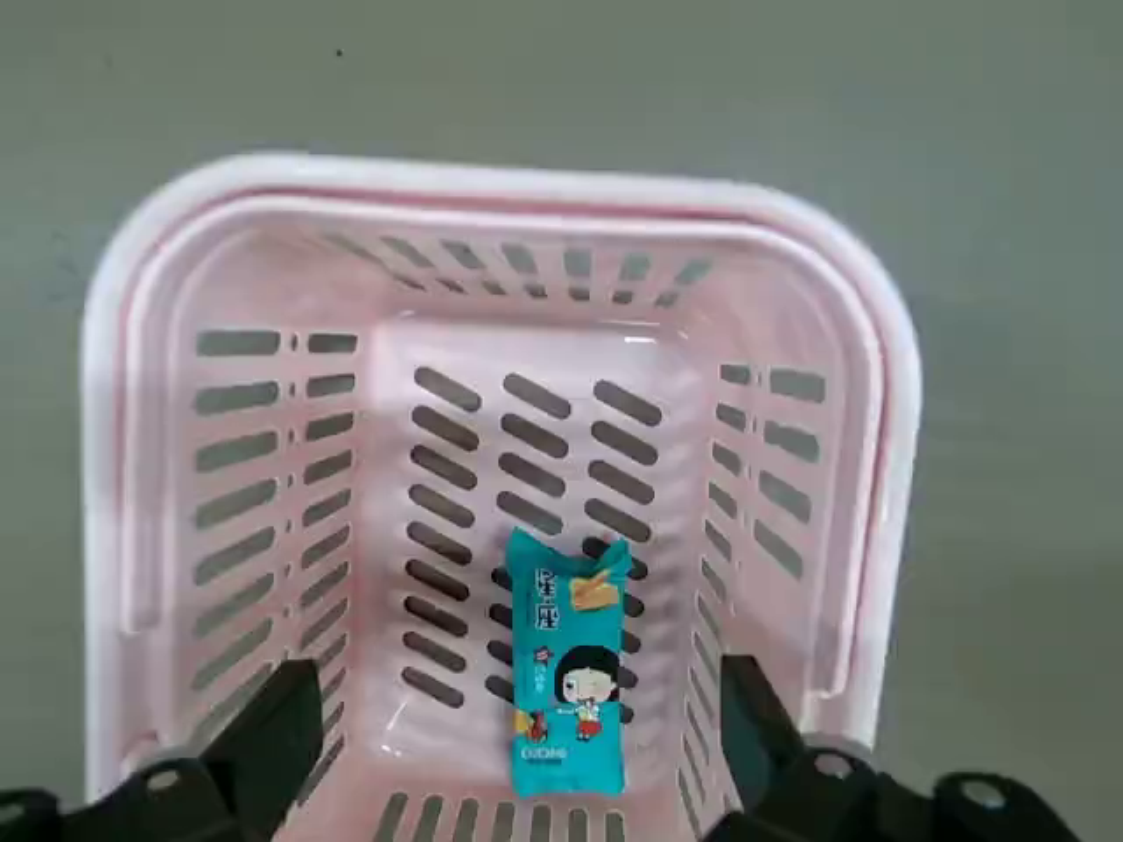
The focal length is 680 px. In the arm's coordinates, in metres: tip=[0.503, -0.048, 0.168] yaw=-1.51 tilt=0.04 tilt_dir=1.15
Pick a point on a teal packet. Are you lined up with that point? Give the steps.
Teal packet: pixel (567, 600)
Where the gripper would land: (558, 506)
Error right in the image ≈ 0.005 m
Error up in the image ≈ -0.031 m
Image right, in the arm's axes = (cos(yaw), sin(yaw)) = (cos(-1.51), sin(-1.51)) = (0.061, -0.998)
Image up, in the arm's axes = (-sin(yaw), cos(yaw)) = (0.998, 0.061)
Move = error right · image right + error up · image up = 0.005 · (0.061, -0.998) + (-0.031) · (0.998, 0.061) = (-0.031, -0.007) m
Goal = tip + move = (0.503, -0.048) + (-0.031, -0.007) = (0.472, -0.055) m
Distance to move = √((-0.031)² + (-0.007)²) = 0.032 m
Lined up (within 0.02 m)? 0.032 ≥ 0.02, so no
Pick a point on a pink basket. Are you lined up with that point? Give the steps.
Pink basket: pixel (360, 367)
Where the gripper would land: (558, 506)
Error right in the image ≈ -0.085 m
Error up in the image ≈ 0.066 m
Image right, in the arm's axes = (cos(yaw), sin(yaw)) = (cos(-1.51), sin(-1.51)) = (0.061, -0.998)
Image up, in the arm's axes = (-sin(yaw), cos(yaw)) = (0.998, 0.061)
Move = error right · image right + error up · image up = -0.085 · (0.061, -0.998) + 0.066 · (0.998, 0.061) = (0.061, 0.089) m
Goal = tip + move = (0.503, -0.048) + (0.061, 0.089) = (0.564, 0.041) m
Distance to move = √(0.061² + 0.089²) = 0.108 m
Lined up (within 0.02 m)? 0.108 ≥ 0.02, so no
